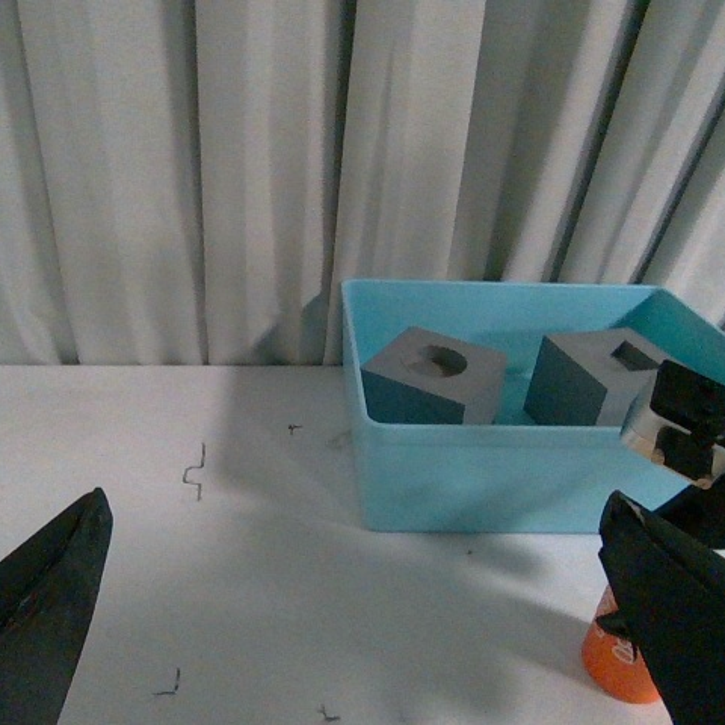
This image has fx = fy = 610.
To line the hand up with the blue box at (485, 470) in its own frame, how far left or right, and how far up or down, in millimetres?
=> 122 to the right / 187 down
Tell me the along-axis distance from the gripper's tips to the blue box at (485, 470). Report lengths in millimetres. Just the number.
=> 235
